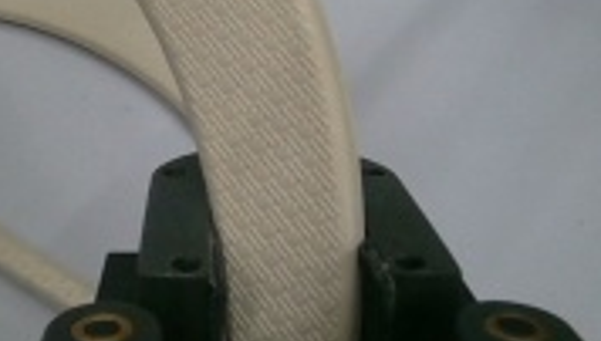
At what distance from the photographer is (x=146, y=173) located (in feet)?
0.490

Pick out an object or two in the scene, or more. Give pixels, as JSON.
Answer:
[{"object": "cream hanger", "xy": [271, 106]}]

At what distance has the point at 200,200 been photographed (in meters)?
0.092

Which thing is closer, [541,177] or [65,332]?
[65,332]

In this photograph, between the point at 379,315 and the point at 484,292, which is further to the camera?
the point at 484,292

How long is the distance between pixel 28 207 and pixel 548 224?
110 mm

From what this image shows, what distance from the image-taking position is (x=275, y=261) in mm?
86

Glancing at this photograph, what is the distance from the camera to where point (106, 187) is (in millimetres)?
146

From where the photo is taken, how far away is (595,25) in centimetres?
19.7

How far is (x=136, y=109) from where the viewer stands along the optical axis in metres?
0.156

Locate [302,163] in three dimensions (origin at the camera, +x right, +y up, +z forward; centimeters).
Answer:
(0.0, 0.1, 8.4)

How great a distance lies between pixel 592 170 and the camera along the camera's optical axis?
0.578 ft

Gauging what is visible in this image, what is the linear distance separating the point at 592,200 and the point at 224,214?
114 mm

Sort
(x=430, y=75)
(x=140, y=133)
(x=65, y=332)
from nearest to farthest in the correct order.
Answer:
(x=65, y=332)
(x=140, y=133)
(x=430, y=75)

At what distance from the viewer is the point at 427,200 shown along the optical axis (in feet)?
0.534

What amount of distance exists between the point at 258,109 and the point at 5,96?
89mm

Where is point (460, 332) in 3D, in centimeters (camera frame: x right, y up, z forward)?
(1.5, -1.6, 7.5)
